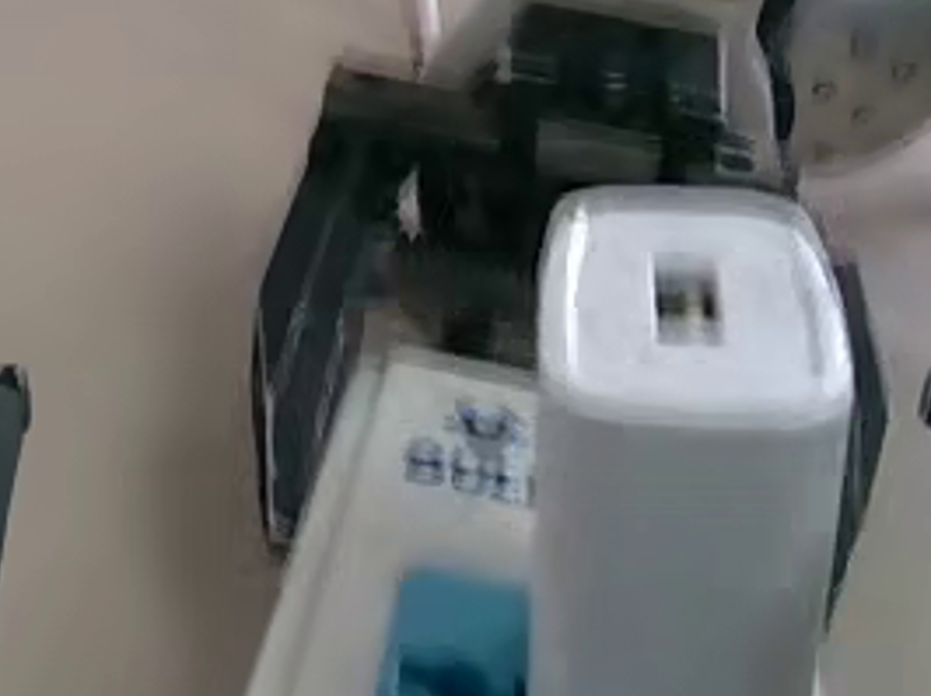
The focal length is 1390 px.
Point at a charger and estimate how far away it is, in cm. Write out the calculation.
Location: (691, 522)
Edge pixels: (535, 531), (836, 540)
Span in the image = sqrt((836 - 535)^2 + (540 - 531)^2) = 301 px
Physical span ≈ 2.2 cm
Depth = focal length * physical span / span in the image = 1390 * 2.2 / 301 = 10.2 cm
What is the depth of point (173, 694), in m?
0.184
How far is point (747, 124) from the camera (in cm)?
22.2
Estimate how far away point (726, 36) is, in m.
0.216
